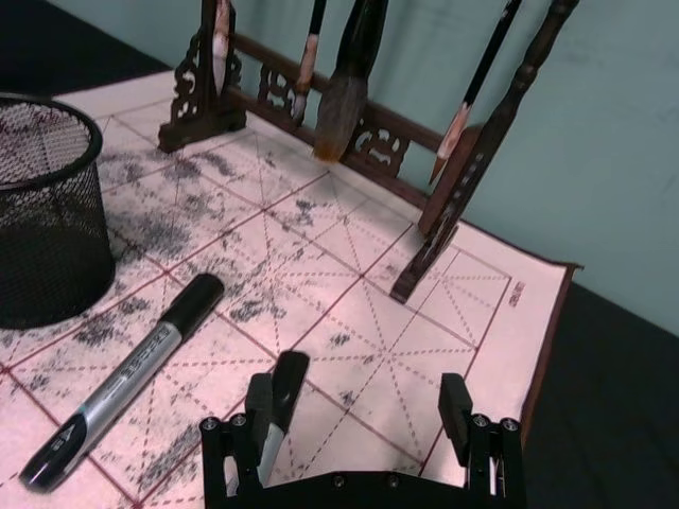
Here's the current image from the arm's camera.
> Between the surface at (633, 205) and the surface at (153, 105), which is further from where the shot was taken?
the surface at (153, 105)
> Between the surface at (656, 141) and the surface at (387, 481), which is further from where the shot was taken?
the surface at (656, 141)
> Between the surface at (284, 262) and the surface at (273, 325), which is further from where the shot was taken?
the surface at (284, 262)
> How far apart are the surface at (273, 325) and the surface at (153, 105) in real space, point to point?
about 29.8 centimetres
> please estimate depth for the surface at (422, 141)
about 29.0 centimetres
> How far from the surface at (387, 481) is the surface at (633, 205)?
about 34.3 centimetres
